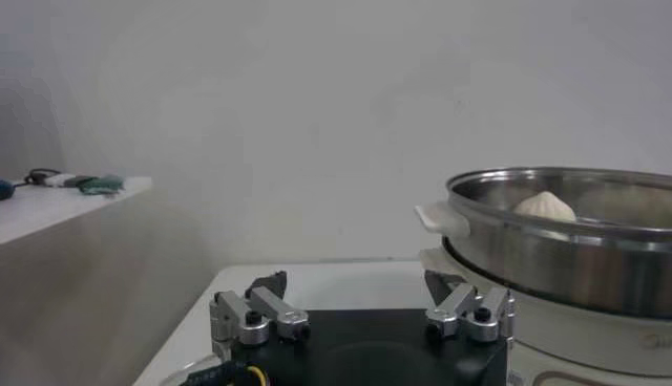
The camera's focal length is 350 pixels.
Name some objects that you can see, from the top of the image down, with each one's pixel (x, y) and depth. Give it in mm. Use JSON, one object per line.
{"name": "black cable", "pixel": [36, 176], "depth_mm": 562}
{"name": "green cloth", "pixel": [107, 185], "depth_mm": 502}
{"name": "metal steamer pot", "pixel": [616, 258], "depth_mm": 260}
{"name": "white electric cooker", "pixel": [557, 344], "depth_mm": 299}

